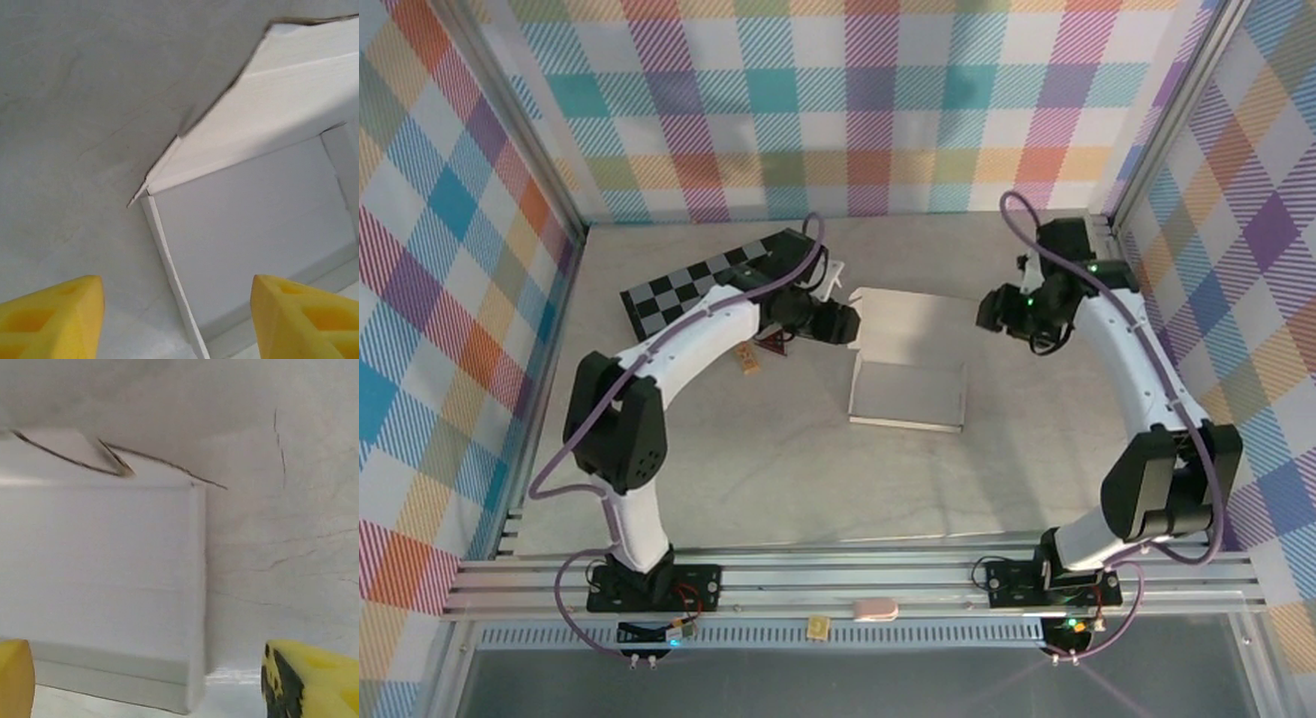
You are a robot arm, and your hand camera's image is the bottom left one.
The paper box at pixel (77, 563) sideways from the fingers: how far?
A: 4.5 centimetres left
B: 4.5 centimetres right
A

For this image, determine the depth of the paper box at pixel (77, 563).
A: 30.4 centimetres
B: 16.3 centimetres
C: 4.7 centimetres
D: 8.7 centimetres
A

